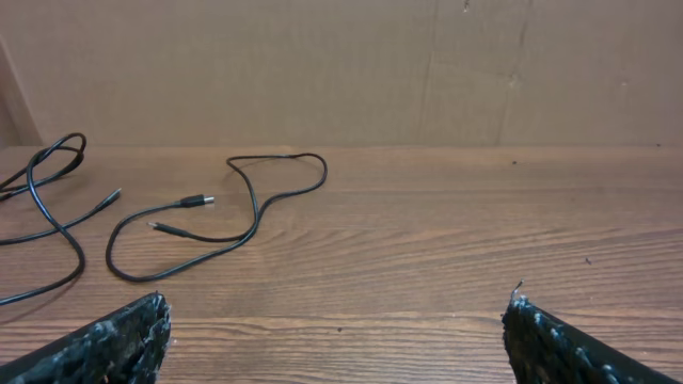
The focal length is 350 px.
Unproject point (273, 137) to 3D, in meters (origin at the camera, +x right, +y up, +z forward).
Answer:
(-0.121, 0.098, 0.610)

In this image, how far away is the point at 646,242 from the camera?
390 mm

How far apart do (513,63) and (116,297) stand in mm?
627

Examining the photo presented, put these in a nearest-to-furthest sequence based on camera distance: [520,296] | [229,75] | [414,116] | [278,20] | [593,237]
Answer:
[520,296] < [593,237] < [278,20] < [229,75] < [414,116]

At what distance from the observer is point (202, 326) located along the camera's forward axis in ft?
0.945

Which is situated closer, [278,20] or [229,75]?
[278,20]

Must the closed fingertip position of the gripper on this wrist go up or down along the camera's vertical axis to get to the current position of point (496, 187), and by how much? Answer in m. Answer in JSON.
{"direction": "up", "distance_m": 0.042}

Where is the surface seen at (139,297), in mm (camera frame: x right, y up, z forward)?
(-186, -95, 314)

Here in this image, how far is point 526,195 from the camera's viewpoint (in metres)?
0.476

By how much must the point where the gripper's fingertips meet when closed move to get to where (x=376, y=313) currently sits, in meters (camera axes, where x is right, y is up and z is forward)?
(0.030, -0.071, 0.207)

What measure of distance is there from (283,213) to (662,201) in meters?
0.511

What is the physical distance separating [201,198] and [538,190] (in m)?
0.465

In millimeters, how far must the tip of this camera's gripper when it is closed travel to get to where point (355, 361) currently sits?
193

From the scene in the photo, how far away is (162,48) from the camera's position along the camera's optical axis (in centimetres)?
53.7

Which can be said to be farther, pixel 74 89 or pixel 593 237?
pixel 74 89

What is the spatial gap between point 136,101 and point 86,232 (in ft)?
0.886

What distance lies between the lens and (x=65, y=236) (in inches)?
14.97

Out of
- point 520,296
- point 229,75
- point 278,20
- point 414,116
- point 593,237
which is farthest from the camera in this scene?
point 414,116

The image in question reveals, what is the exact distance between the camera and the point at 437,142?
2.049 feet

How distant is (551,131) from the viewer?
2.039ft

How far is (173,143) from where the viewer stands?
61.0cm

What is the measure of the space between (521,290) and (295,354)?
21.7cm

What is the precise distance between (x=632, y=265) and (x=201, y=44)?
0.632 meters

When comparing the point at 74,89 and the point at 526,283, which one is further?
the point at 74,89

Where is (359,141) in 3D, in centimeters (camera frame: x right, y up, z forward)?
(2.9, 9.2, 61.9)

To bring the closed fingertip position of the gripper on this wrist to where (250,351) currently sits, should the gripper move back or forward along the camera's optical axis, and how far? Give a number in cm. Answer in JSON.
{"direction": "forward", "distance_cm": 17.4}

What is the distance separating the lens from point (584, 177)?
0.524 m
